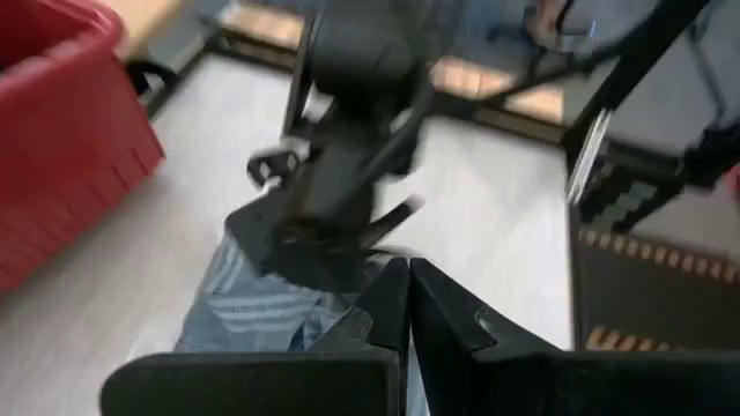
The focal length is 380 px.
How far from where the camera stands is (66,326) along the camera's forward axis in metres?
0.426

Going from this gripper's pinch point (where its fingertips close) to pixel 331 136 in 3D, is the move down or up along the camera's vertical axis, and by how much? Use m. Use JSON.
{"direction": "up", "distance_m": 0.065}

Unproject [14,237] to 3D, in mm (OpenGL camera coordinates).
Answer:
(-376, -27, -388)

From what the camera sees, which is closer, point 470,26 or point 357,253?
point 357,253

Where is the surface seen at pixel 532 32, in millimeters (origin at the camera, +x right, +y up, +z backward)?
(1063, 1196, -2481)

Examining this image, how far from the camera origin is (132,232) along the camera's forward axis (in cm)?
49.8

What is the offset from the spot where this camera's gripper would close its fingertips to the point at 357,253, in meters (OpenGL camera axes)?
(-0.019, -0.006, -0.114)

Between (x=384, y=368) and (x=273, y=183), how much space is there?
0.338 meters

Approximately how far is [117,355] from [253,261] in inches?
11.00

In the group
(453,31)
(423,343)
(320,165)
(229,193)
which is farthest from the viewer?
(453,31)

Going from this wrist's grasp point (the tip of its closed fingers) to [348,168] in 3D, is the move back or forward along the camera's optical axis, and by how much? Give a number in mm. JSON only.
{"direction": "forward", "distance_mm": 112}

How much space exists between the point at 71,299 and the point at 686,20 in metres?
0.853

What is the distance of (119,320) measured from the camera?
0.438 meters

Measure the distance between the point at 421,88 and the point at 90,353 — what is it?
18.02 inches

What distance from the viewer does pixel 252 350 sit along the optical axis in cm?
44.0

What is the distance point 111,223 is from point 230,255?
16.9 centimetres

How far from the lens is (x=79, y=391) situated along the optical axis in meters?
0.394

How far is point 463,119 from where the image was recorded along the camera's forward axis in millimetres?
718

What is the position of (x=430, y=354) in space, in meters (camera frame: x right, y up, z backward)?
(0.013, -0.031, -0.082)

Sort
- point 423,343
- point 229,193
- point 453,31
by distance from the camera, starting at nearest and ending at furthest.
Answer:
point 423,343 < point 229,193 < point 453,31

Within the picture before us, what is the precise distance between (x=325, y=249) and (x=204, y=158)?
0.441 meters

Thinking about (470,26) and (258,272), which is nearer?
(258,272)

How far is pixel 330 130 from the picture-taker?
0.769 feet

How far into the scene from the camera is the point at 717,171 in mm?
661

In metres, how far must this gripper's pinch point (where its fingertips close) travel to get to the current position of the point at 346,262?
0.121

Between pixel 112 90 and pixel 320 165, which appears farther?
pixel 112 90

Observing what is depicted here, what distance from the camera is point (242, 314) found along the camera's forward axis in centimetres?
46.0
